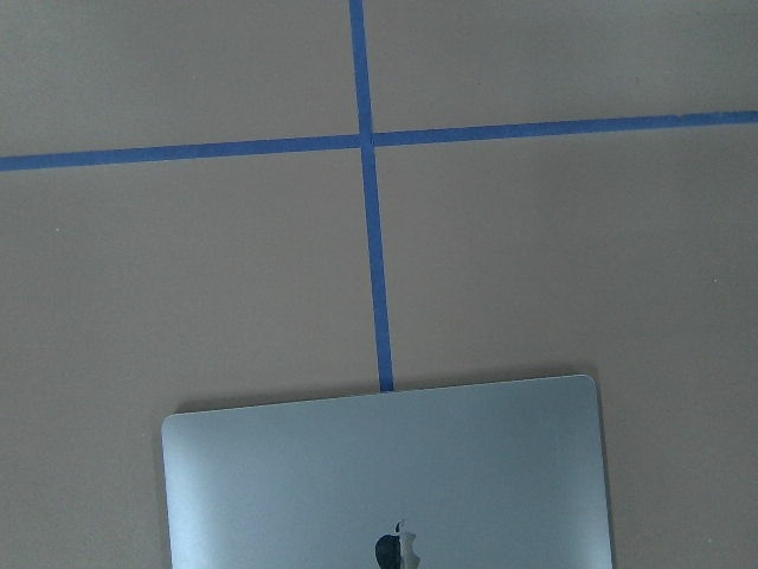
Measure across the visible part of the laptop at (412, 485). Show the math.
Physical size ~ 30.0 cm
Opposite edges: (168, 505), (603, 471)
Size in pixels = sqrt((603 - 168)**2 + (505 - 471)**2) = 436 px
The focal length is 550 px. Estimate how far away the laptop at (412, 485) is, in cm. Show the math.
Distance = focal length * physical size / size in pixels = 550 * 30.0 / 436 = 37.8 cm
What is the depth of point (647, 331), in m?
0.399
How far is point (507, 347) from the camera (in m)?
0.393
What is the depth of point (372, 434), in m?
0.380
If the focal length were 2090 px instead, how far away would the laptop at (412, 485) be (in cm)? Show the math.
Distance = focal length * physical size / size in pixels = 2090 * 30.0 / 436 = 143.8 cm
